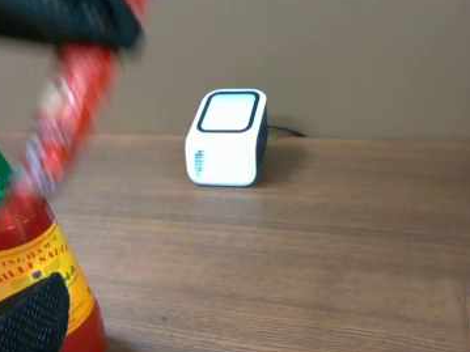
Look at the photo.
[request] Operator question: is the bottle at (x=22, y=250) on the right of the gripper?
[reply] no
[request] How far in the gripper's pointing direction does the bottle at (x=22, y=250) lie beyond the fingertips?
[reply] about 12.2 cm
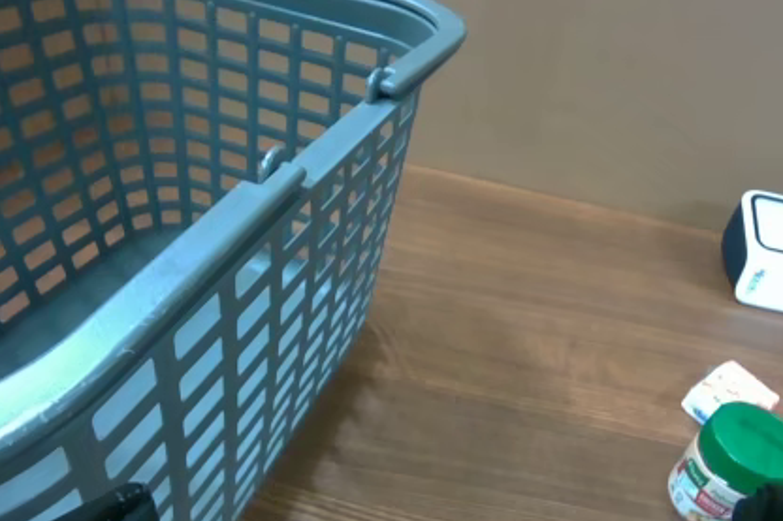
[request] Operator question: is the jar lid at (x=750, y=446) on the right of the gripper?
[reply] yes
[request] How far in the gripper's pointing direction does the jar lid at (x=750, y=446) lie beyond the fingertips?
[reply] about 26.0 cm
